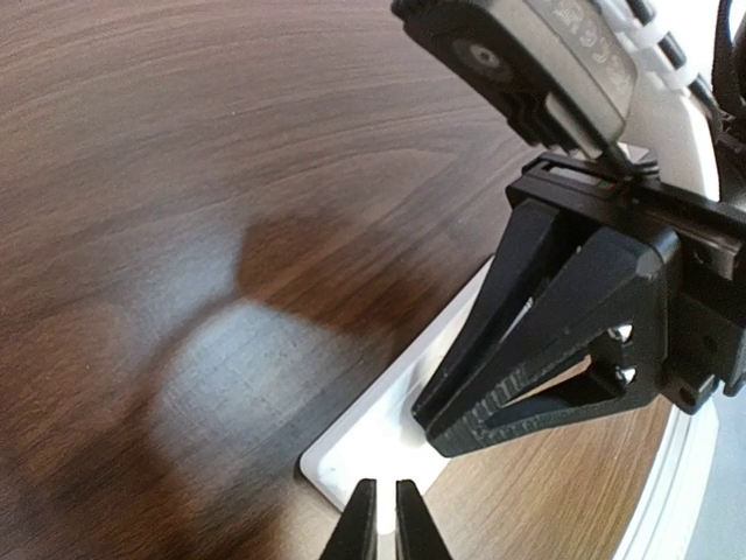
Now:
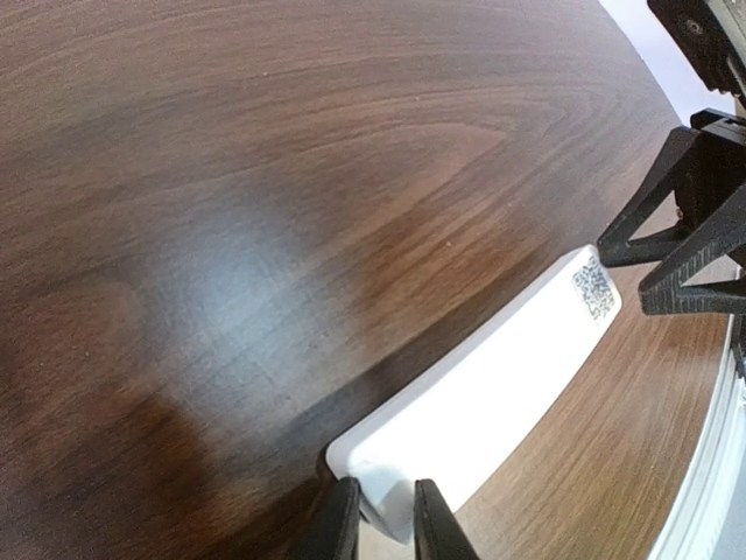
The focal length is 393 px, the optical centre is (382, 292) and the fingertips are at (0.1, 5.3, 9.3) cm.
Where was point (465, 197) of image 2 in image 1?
[417, 217]
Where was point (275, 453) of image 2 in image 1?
[254, 449]
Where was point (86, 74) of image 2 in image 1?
[74, 115]
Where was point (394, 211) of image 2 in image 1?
[351, 234]
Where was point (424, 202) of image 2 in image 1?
[379, 224]
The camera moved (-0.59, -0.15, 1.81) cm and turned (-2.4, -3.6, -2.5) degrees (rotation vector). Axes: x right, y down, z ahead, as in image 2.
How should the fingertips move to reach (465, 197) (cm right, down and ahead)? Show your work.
In image 1: (417, 217)
Lens distortion: too large to triangulate
Depth by eye ~ 16.1 cm
Right of the camera = (x - centre x) * depth / focal length = (465 - 382) * 16.1 / 393 = 3.4 cm
Down from the camera = (y - centre y) * depth / focal length = (197 - 292) * 16.1 / 393 = -3.9 cm
Offset = (right, down, depth) - fingertips = (3.4, -3.9, 16.1) - (0.1, 5.3, 9.3) = (3.3, -9.2, 6.8) cm
Between the fingers? no
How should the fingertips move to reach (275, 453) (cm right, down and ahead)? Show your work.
In image 1: (254, 449)
Lens distortion: too large to triangulate
Depth by eye ~ 10.3 cm
Right of the camera ~ -3.1 cm
Down from the camera ~ 4.6 cm
Offset = (right, down, depth) - fingertips = (-3.1, 4.6, 10.3) - (0.1, 5.3, 9.3) = (-3.2, -0.7, 1.0) cm
Between the fingers? maybe
